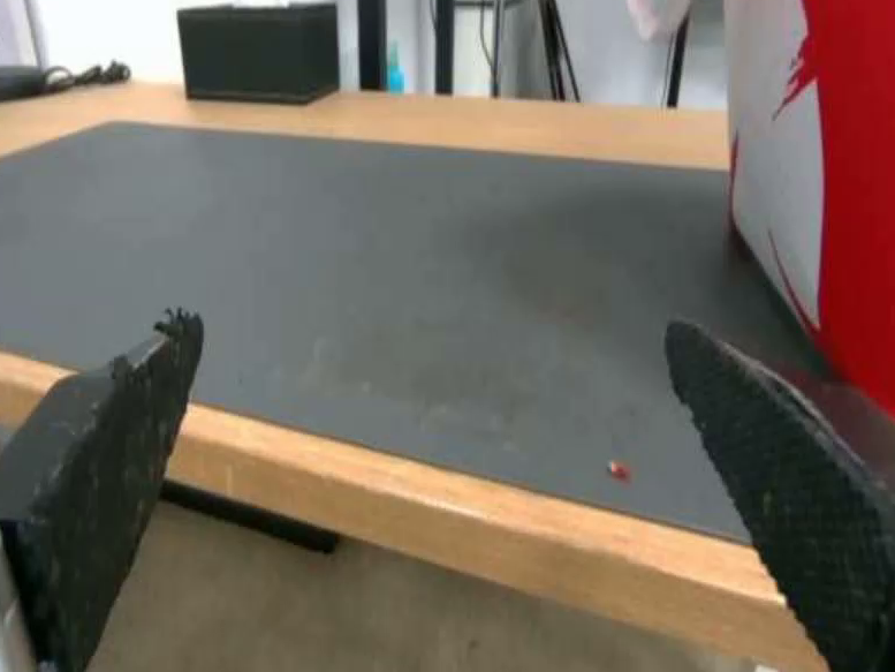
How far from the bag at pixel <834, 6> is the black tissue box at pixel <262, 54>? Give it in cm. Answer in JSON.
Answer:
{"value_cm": 70.1}
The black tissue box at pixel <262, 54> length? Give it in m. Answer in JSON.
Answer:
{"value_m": 0.228}
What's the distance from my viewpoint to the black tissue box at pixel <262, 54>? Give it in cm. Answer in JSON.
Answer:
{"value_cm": 79.0}
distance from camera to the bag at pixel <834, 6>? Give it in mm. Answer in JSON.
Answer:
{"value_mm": 219}
